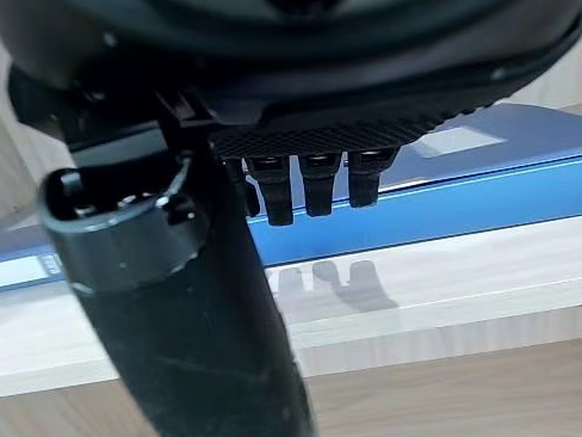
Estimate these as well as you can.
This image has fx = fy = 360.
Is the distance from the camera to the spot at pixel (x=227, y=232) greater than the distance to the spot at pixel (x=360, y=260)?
no

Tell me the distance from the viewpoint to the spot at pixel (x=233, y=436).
about 7.2 centimeters

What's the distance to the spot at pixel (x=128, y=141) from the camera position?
about 5.9 centimeters

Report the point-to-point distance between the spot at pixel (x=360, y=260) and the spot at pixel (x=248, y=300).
about 15.3 centimeters

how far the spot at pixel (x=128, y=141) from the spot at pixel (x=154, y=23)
about 2.0 centimeters

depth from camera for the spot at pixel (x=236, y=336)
about 6.5 centimeters

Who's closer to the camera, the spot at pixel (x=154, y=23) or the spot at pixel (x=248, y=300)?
the spot at pixel (x=154, y=23)

